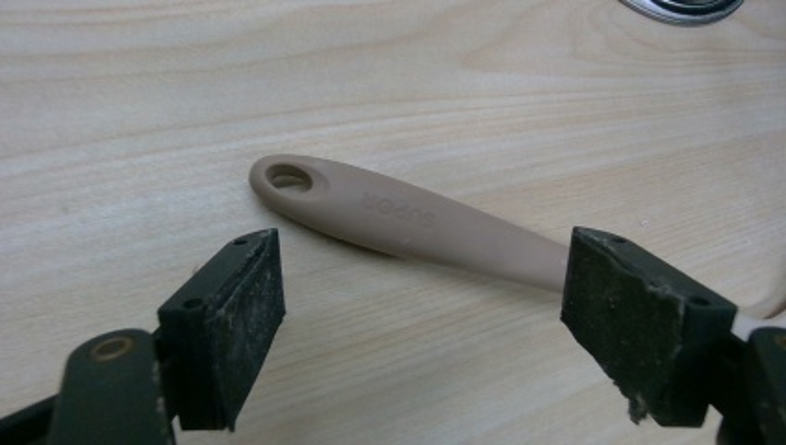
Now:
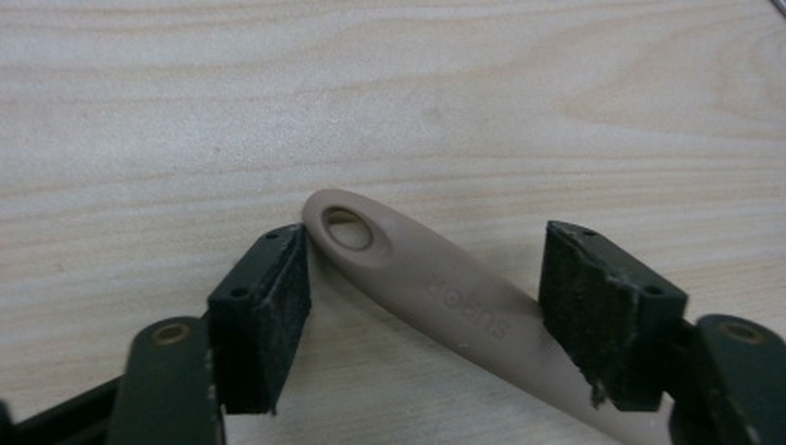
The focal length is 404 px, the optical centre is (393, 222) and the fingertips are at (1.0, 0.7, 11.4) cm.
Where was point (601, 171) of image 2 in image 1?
[497, 106]
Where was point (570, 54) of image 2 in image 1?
[458, 24]
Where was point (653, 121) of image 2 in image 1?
[529, 68]
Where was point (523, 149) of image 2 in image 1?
[435, 93]
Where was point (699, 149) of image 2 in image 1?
[567, 86]
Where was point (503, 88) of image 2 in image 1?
[412, 51]
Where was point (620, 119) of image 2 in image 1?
[504, 68]
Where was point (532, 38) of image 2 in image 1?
[428, 14]
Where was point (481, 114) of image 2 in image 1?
[398, 70]
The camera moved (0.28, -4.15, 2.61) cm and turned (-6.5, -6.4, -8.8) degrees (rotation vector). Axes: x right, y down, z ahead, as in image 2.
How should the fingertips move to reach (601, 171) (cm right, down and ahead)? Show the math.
Match in image 1: (497, 106)
Lens distortion: small
Without the rotation = (497, 106) rotated by (6.5, 6.4, 8.8) degrees = (574, 72)
Disparity in y = 72 - 171 = -99 px
Pixels from centre = 72 - 222 = -150 px
Depth = (focal length × move down - pixels from centre × move ahead) / disparity = (404 × (-4.15) - (-150) × 2.61) / (-99) = (-1676.6 - (-391.5)) / (-99) = -1285.1 / (-99) = 13.0 cm
Right of the camera = (x - centre x) × depth / focal length = (601 - 393) × 13.0 / 404 = 6.7 cm
Down from the camera = (y - centre y) × depth / focal length = (171 - 222) × 13.0 / 404 = -1.6 cm
From the fingertips = (right, down, depth) - fingertips = (6.7, -1.6, 13.0) - (1.0, 0.7, 11.4) = (5.7, -2.3, 1.6) cm
Between the fingers? no
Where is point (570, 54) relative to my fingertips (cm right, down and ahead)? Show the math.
Match in image 1: (458, 24)
Lens distortion: small
Without the rotation = (458, 24) rotated by (6.5, 6.4, 8.8) degrees = (548, -26)
Disparity in y = -26 - 54 = -80 px
Pixels from centre = -26 - 222 = -248 px
Depth = (focal length × move down - pixels from centre × move ahead) / disparity = (404 × (-4.15) - (-248) × 2.61) / (-80) = (-1676.6 - (-647.28)) / (-80) = -1029.32 / (-80) = 12.9 cm
Right of the camera = (x - centre x) × depth / focal length = (570 - 393) × 12.9 / 404 = 5.7 cm
Down from the camera = (y - centre y) × depth / focal length = (54 - 222) × 12.9 / 404 = -5.4 cm
From the fingertips = (right, down, depth) - fingertips = (5.7, -5.4, 12.9) - (1.0, 0.7, 11.4) = (4.7, -6.1, 1.5) cm
Between the fingers? no
